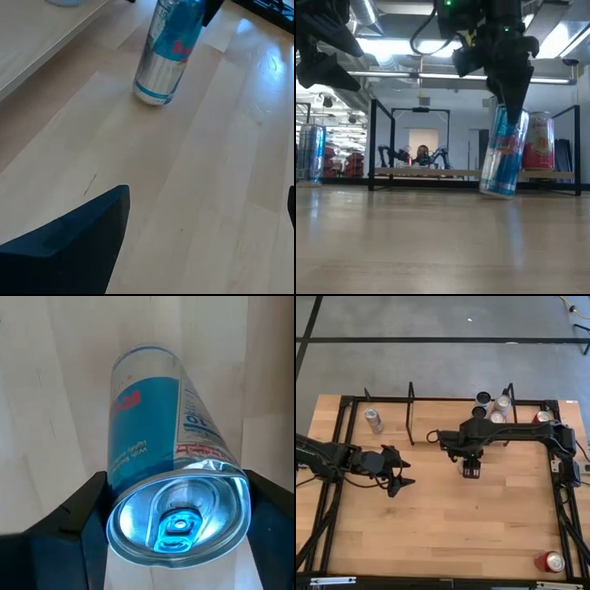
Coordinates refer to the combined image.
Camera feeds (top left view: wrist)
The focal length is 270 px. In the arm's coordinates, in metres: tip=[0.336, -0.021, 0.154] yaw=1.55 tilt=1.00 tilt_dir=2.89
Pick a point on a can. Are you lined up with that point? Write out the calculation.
Can: at (163, 57)
Spot straight below the gripper: (134, 269)
Error right in the picture ≈ -0.007 m, ignoring height (the point only appears right of the landing spot because of the viewpoint)
Error up in the picture ≈ 0.188 m
Picture right, in the arm's axes = (cos(yaw), sin(yaw)) = (cos(1.55), sin(1.55)) = (0.021, 1.000)
Picture up, in the arm's axes = (-sin(yaw), cos(yaw)) = (-1.000, 0.021)
Move = error right × picture right + error up × picture up = -0.007 × (0.021, 1.000) + 0.188 × (-1.000, 0.021) = (-0.188, -0.003) m
Target = tip + move = (0.336, -0.021) + (-0.188, -0.003) = (0.148, -0.024) m
Distance to move = √((-0.188)² + (-0.003)²) = 0.188 m
Lined up (within 0.02 m)? 0.188 ≥ 0.02, so no
